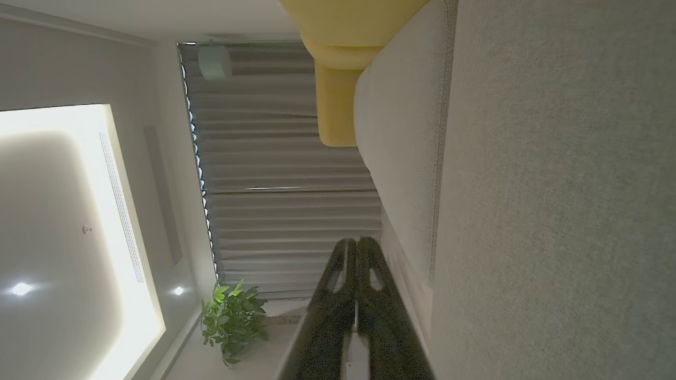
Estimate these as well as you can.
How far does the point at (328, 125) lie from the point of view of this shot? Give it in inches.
Depth: 114.1 in.
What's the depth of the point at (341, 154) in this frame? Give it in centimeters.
Its depth is about 384.4 cm.
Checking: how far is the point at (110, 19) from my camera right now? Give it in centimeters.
243.3 cm.
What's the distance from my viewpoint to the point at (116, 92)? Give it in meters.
3.094 m from the camera.
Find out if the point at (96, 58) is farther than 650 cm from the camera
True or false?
False.
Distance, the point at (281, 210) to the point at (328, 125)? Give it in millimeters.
About 1482 mm apart.
